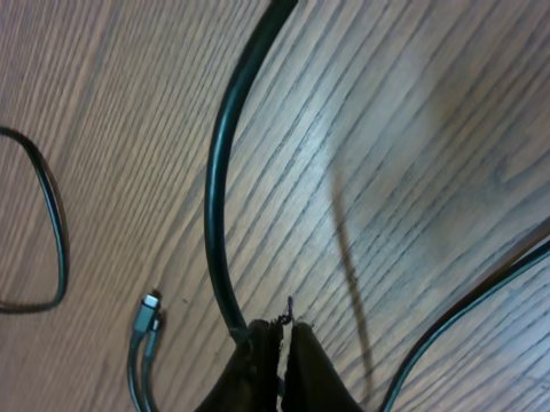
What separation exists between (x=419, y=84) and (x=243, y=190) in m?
0.099

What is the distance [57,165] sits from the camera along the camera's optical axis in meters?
0.234

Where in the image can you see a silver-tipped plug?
[148,307]

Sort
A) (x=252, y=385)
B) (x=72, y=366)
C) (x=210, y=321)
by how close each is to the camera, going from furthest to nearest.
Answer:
(x=72, y=366), (x=210, y=321), (x=252, y=385)

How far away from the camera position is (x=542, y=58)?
0.142 metres

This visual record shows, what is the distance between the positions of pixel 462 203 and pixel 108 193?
196mm

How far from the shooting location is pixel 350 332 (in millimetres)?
198

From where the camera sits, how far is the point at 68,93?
0.218 metres

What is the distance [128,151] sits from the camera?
215 millimetres

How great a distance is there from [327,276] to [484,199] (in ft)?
0.275

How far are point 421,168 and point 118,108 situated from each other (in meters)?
0.164

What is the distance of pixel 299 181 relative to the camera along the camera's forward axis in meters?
0.187

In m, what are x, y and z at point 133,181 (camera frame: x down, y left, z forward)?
(-0.014, 0.082, 0.219)

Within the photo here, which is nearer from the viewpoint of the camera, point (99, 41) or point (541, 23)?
point (541, 23)

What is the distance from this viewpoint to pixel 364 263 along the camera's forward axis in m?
0.186

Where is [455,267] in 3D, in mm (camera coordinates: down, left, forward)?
(29, -86, 173)

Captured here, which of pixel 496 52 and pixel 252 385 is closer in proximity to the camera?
pixel 252 385

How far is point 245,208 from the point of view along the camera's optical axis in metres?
0.200
